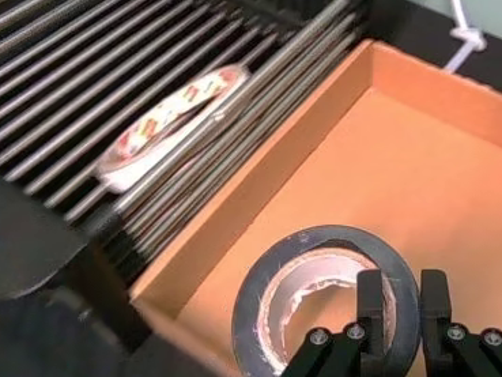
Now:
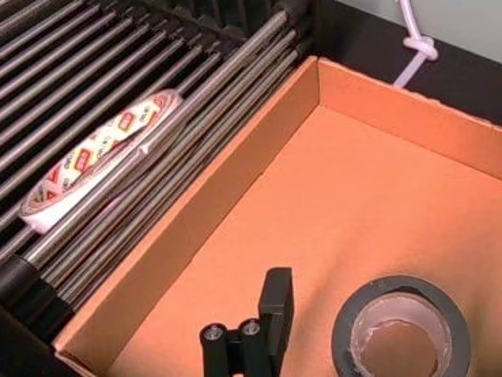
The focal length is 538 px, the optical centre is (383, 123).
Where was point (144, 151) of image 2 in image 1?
[218, 118]
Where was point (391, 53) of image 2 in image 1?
[438, 43]
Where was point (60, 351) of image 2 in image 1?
[136, 298]
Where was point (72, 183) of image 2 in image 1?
[141, 148]
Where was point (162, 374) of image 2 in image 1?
[222, 329]
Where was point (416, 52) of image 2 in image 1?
[464, 42]
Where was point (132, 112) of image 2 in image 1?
[196, 85]
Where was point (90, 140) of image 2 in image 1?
[157, 110]
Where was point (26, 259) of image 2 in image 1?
[114, 209]
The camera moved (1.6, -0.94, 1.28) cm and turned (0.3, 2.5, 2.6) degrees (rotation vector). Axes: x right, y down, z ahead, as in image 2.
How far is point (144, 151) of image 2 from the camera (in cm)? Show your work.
Match in image 1: (218, 118)
Lens distortion: small
With the camera's turn undone = (218, 118) rotated by (-0.3, -2.5, -2.6) degrees = (192, 129)
Shift in x = 192 - 144 = 48 px
Pixels from centre = 192 - 383 = -191 px
Depth = (focal length * move right - pixels from centre * move ahead) / shift = (538 * 1.6 - (-191) * 1.28) / 48 = (860.8 - (-244.48)) / 48 = 1105.28 / 48 = 23.0 cm
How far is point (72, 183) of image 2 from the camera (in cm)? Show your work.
Match in image 1: (141, 148)
Lens distortion: small
With the camera's turn undone = (141, 148) rotated by (-0.3, -2.5, -2.6) degrees = (114, 163)
Shift in x = 114 - 72 = 42 px
Pixels from centre = 114 - 383 = -269 px
Depth = (focal length * move right - pixels from centre * move ahead) / shift = (538 * 1.6 - (-269) * 1.28) / 42 = (860.8 - (-344.32)) / 42 = 1205.12 / 42 = 28.7 cm
